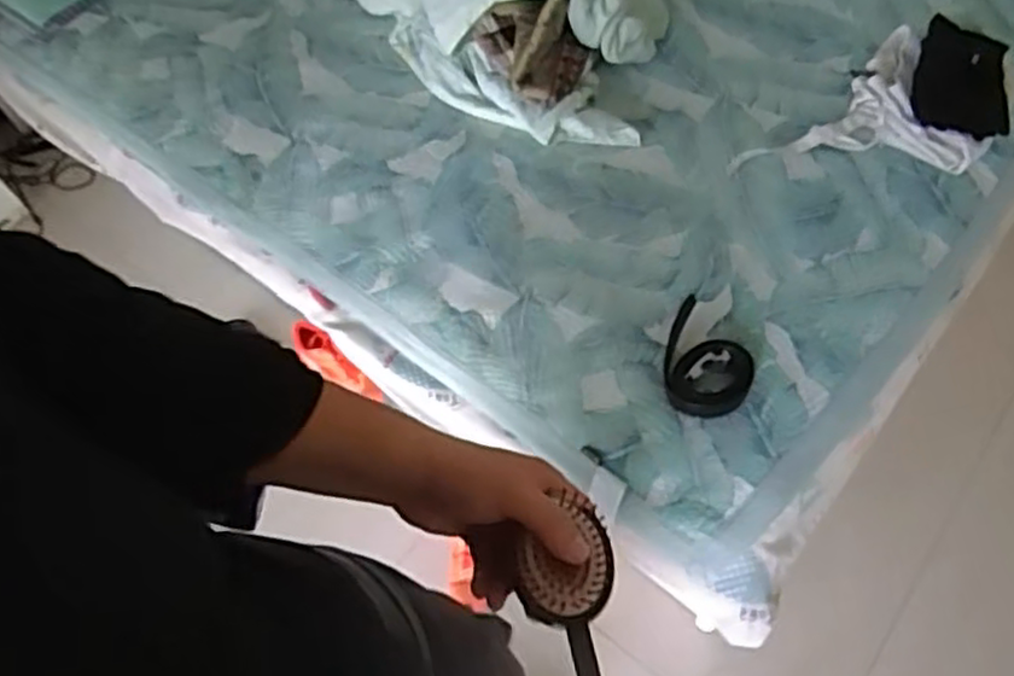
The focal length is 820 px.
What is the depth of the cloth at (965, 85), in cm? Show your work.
Opposite edges: (945, 16), (945, 132)
Actual size: about 21.2 cm
Size in pixels = 132 - 16 = 116 px
Distance from the camera = focal length * actual size / size in pixels = 820 * 21.2 / 116 = 149.9 cm
